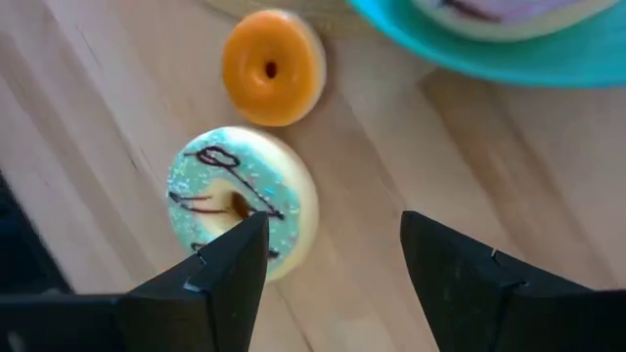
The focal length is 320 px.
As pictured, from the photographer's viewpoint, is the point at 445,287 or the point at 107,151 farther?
the point at 107,151

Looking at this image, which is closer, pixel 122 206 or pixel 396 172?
pixel 396 172

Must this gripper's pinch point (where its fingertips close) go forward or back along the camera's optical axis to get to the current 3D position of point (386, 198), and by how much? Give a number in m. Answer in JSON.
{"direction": "forward", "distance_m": 0.044}

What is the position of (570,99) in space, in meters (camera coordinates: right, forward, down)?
(0.099, 0.120, -0.029)

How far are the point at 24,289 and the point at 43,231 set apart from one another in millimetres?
82

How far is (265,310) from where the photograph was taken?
19.7 centimetres

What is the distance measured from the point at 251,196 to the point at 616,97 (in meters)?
0.15

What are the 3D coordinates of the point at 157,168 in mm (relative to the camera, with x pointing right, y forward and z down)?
(-98, 203, -4)

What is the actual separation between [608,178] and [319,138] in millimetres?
119

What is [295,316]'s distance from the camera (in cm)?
18.9

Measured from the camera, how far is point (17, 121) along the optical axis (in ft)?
0.80

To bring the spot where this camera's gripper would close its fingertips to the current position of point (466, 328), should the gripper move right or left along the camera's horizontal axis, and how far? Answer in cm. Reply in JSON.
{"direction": "right", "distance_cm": 2.5}

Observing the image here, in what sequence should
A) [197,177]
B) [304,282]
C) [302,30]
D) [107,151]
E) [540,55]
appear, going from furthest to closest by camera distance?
[107,151], [304,282], [197,177], [302,30], [540,55]

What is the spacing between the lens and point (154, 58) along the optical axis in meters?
0.18

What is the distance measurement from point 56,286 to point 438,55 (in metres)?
0.35

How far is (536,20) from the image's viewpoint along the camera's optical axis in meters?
0.10

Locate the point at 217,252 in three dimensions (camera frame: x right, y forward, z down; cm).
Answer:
(-2.2, 7.4, 1.8)

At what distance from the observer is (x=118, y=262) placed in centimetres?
23.8

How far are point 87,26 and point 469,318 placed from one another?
9.90 inches

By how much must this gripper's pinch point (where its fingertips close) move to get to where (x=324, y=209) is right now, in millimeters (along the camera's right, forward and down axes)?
(-4, 57, 0)

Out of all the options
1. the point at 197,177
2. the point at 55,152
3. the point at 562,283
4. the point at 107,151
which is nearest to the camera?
the point at 562,283

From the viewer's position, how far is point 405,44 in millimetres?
108

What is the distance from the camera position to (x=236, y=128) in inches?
5.84

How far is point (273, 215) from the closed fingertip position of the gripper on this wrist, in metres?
0.04

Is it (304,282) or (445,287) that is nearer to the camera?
(445,287)

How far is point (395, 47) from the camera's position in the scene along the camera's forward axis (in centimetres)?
13.8

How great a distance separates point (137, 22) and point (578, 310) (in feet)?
0.74
